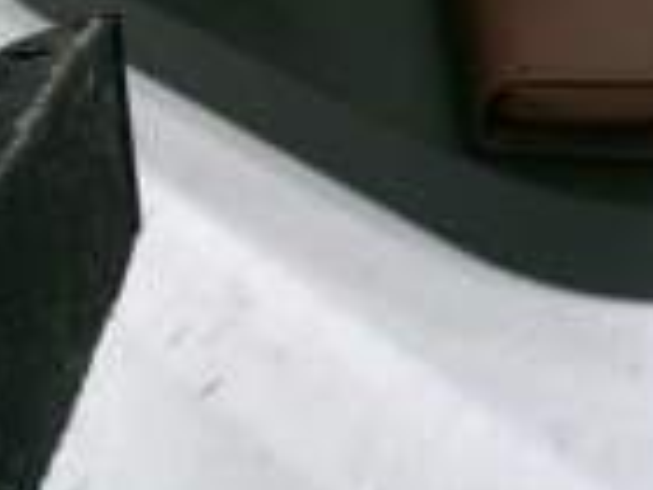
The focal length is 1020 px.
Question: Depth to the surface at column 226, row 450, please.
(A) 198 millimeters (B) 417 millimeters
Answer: A

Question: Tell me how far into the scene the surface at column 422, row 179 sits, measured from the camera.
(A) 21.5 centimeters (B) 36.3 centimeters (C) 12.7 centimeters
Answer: A

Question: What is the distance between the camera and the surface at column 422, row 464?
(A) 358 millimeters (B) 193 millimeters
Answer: B

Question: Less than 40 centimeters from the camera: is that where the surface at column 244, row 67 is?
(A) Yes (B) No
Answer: A

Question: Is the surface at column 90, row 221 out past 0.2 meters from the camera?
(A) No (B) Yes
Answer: A

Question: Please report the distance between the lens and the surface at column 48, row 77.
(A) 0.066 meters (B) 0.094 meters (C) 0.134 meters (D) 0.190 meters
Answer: B

